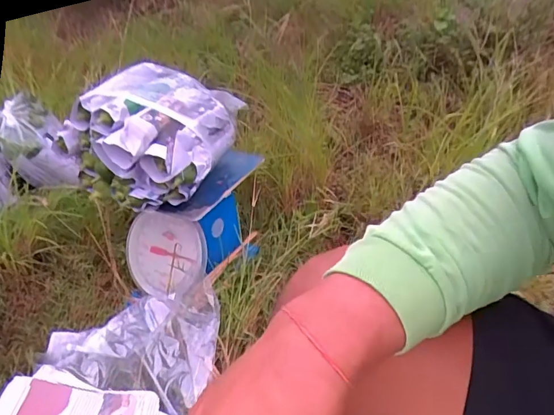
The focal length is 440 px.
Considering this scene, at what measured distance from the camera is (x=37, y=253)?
1.02m

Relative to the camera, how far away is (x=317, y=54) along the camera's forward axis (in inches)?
53.29

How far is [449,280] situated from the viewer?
263 millimetres

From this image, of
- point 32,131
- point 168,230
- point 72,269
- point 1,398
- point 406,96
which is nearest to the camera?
point 1,398

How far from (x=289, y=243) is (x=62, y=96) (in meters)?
0.99

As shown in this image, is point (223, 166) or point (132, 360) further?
point (223, 166)

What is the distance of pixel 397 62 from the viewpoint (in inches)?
57.21

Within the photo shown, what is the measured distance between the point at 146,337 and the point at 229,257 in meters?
0.24

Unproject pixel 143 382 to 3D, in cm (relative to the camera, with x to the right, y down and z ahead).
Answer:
(-22.3, 29.2, 73.1)

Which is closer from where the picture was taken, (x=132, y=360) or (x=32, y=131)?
(x=132, y=360)

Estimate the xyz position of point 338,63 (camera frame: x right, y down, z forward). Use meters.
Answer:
(0.242, -0.571, 1.739)

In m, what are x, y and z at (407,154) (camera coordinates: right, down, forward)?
(0.357, -0.145, 1.197)

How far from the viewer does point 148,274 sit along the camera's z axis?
94.6cm

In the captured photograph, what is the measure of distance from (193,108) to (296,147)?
0.41 meters

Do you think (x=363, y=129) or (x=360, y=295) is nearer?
(x=360, y=295)

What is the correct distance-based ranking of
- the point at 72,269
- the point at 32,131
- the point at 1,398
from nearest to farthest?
1. the point at 1,398
2. the point at 72,269
3. the point at 32,131

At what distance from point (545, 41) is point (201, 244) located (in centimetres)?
146.1

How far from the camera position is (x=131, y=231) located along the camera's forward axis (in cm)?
95.1

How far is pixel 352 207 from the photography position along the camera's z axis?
104.0 cm

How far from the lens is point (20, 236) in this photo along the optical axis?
99.9 centimetres

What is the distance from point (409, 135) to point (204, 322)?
853 millimetres

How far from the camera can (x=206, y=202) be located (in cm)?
79.5

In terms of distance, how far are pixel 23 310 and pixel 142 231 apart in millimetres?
323
